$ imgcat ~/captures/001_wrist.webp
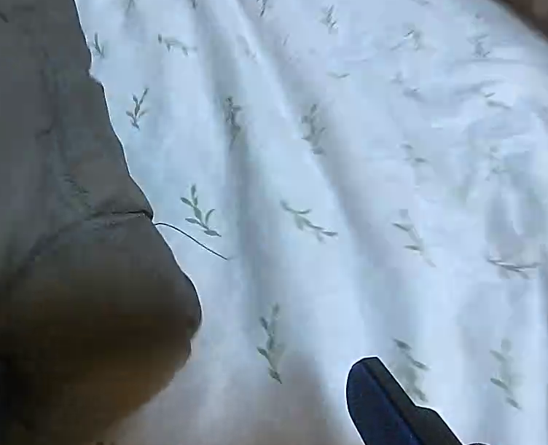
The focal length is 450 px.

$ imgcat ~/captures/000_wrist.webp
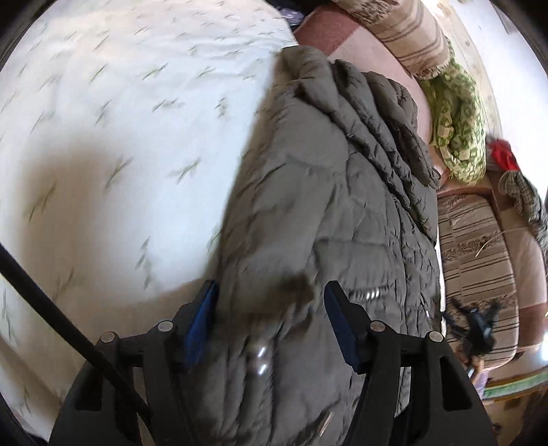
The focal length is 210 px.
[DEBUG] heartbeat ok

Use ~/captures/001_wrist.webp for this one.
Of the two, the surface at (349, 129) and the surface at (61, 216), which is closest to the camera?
surface at (61, 216)
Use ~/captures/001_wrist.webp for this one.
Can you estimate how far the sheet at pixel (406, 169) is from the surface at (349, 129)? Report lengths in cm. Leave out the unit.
3.4
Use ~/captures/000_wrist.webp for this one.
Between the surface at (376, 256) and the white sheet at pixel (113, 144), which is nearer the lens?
white sheet at pixel (113, 144)
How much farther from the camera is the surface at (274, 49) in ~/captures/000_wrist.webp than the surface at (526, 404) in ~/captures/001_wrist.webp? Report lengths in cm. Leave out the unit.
11.5
